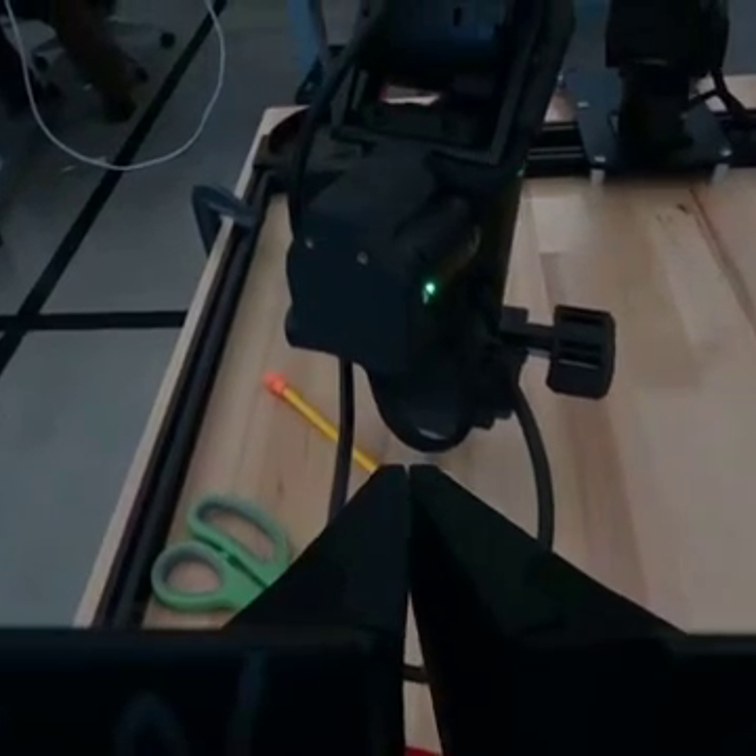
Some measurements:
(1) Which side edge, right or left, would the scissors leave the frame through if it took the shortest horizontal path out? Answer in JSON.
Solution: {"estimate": "left"}
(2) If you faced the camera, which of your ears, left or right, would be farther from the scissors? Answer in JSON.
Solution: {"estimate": "left"}
